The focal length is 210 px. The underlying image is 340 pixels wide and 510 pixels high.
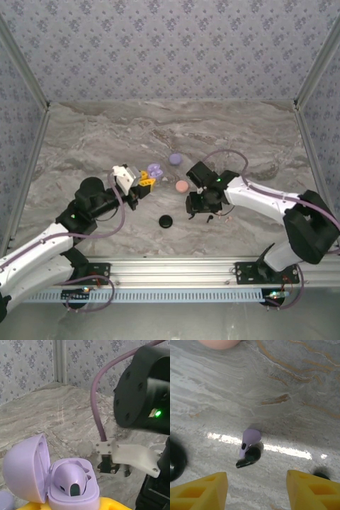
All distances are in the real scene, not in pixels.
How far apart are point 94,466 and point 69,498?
385mm

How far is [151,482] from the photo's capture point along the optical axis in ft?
0.722

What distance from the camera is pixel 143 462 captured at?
0.730 feet

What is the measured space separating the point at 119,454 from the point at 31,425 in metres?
0.381

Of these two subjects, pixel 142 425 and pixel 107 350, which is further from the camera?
pixel 107 350

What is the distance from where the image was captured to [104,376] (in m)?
0.826

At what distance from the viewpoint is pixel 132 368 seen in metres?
0.177

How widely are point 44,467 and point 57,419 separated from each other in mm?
535

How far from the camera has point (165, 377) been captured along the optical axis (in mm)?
160

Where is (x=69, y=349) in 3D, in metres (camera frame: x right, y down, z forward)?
(-0.064, -0.304, 0.862)

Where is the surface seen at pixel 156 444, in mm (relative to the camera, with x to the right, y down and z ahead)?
(174, 49, 529)

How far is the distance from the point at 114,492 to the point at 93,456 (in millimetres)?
107

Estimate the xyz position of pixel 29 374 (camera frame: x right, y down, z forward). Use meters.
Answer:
(-0.209, -0.190, 0.779)

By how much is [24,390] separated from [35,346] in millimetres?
166

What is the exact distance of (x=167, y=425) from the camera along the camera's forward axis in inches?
6.83

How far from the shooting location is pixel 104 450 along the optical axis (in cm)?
26.4

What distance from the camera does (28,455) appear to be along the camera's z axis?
7.2 cm

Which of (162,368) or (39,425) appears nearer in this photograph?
(162,368)

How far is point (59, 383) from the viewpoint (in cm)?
86.1

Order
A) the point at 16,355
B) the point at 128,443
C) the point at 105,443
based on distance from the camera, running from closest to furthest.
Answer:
the point at 105,443 → the point at 128,443 → the point at 16,355

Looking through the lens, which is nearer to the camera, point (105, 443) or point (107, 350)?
point (105, 443)

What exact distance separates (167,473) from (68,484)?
0.537 ft

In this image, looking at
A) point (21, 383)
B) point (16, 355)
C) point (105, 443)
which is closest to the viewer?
point (105, 443)
